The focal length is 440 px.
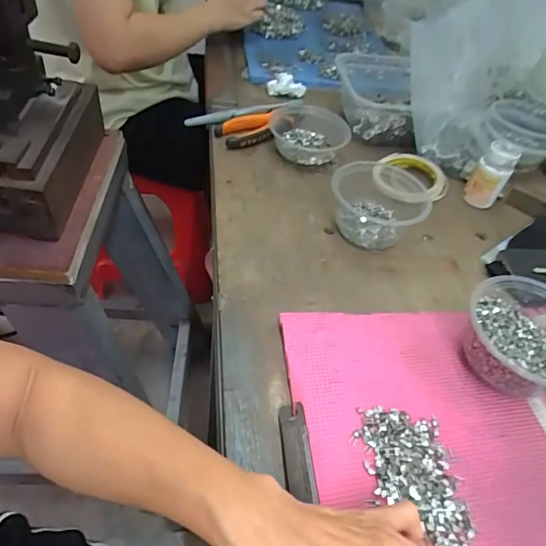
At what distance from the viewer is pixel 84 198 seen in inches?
21.68

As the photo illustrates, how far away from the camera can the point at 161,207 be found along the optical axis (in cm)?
128.9

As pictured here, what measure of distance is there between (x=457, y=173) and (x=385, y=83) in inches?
10.82

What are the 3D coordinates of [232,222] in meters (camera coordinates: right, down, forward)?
(-0.049, -0.061, 0.527)

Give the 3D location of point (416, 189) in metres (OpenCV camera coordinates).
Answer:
(0.196, -0.113, 0.599)

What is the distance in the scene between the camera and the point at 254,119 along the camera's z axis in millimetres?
652

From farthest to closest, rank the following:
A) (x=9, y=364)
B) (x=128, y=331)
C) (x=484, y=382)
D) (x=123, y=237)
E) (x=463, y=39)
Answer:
(x=128, y=331)
(x=123, y=237)
(x=463, y=39)
(x=484, y=382)
(x=9, y=364)

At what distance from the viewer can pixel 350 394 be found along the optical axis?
1.267 feet

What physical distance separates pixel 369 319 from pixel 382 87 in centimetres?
55.2

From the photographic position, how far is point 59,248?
51.3cm

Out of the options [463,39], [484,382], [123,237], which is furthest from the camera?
[123,237]

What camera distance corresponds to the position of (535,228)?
1.873 ft

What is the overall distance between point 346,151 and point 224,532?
532mm

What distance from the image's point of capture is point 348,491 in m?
0.332

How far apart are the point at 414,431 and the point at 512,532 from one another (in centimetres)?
9.5

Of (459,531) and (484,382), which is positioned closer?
(459,531)

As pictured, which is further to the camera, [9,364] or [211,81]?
[211,81]

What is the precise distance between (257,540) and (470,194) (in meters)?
0.524

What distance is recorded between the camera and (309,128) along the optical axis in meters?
0.663

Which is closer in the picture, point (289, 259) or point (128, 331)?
point (289, 259)

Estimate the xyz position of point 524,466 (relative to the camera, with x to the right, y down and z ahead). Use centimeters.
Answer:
(20.8, 16.0, 36.4)

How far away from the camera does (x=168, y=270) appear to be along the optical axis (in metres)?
0.901

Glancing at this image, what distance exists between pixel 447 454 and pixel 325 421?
103 millimetres
